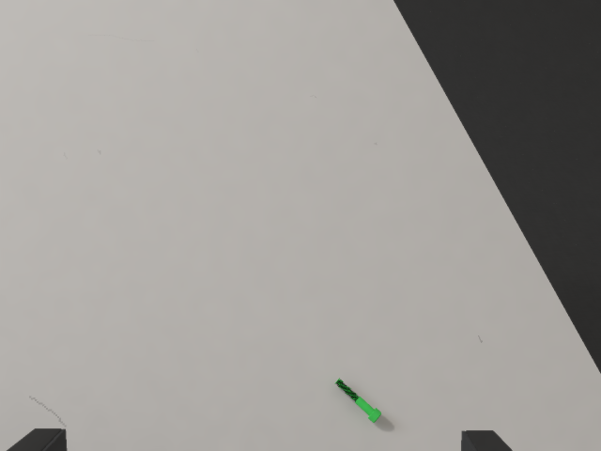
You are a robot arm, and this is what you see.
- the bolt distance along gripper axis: 56 millimeters.
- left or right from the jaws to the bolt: Right.
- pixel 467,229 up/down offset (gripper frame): 37 millimeters up.
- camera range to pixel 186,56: 285 millimeters.
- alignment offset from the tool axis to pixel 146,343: 46 millimeters left, 6 millimeters up.
